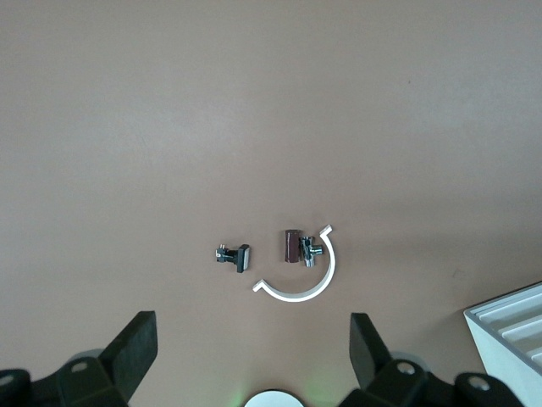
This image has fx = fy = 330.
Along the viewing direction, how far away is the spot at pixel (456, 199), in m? I'd say 0.631 metres.
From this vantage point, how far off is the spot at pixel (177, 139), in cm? I'd say 63.5 centimetres.
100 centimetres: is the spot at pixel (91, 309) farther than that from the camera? No.
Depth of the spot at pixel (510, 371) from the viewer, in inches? About 21.9 inches from the camera.
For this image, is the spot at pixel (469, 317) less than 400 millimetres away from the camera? No.
